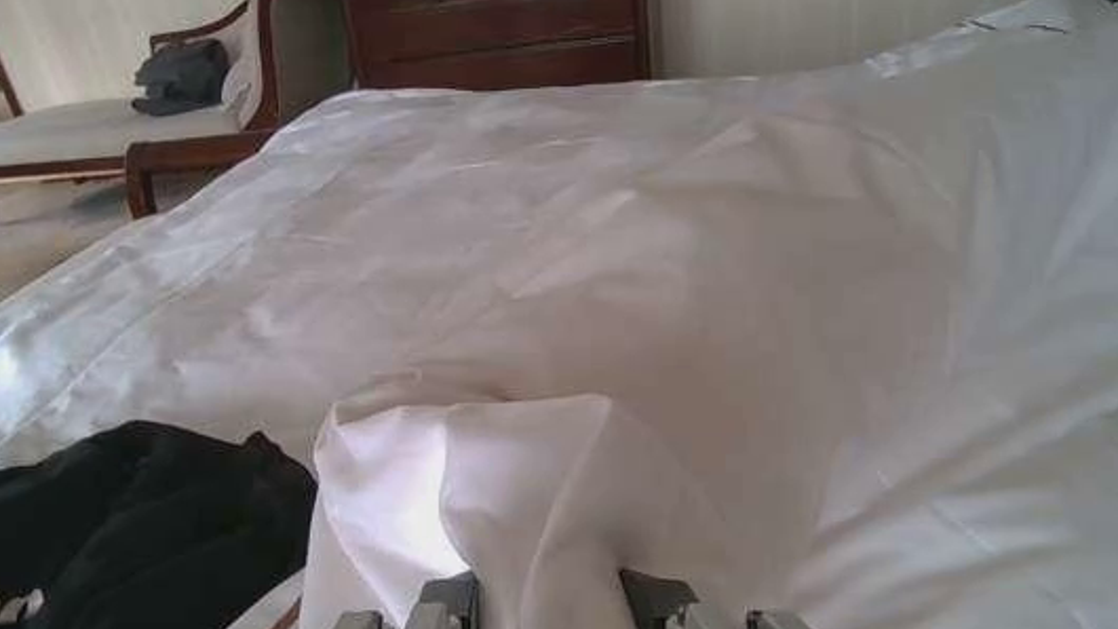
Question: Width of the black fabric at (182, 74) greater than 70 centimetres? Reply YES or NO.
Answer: NO

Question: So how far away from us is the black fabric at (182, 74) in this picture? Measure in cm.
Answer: Maybe 335.7 centimetres.

